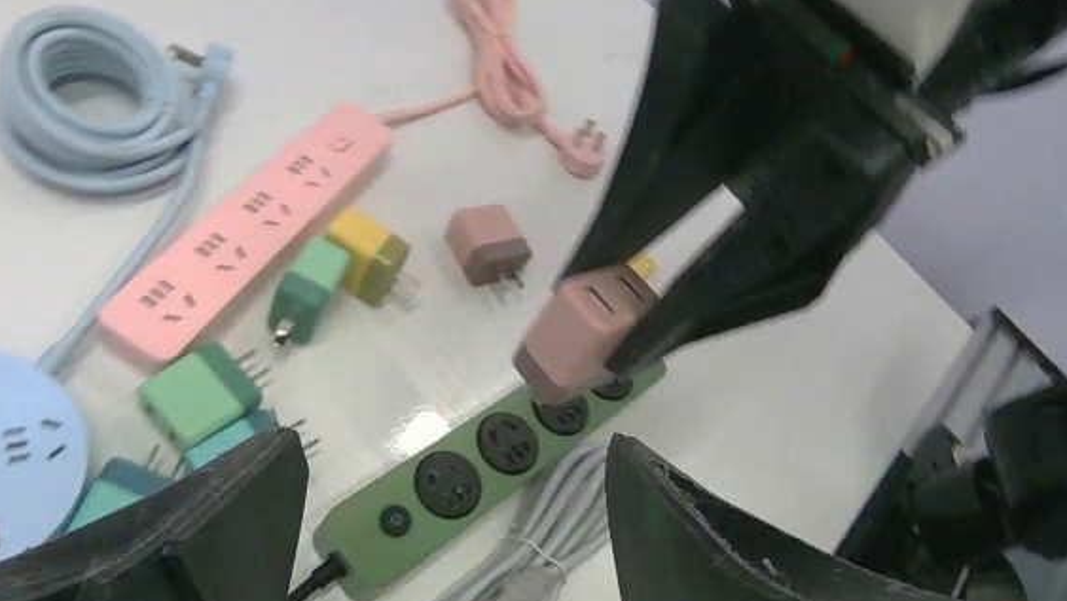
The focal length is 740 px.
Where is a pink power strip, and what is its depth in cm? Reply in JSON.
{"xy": [177, 294], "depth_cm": 37.7}
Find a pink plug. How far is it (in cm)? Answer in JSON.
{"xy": [582, 152], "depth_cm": 57.7}
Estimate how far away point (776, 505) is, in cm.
49.9
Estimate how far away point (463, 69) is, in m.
0.597
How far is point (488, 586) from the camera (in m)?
0.373
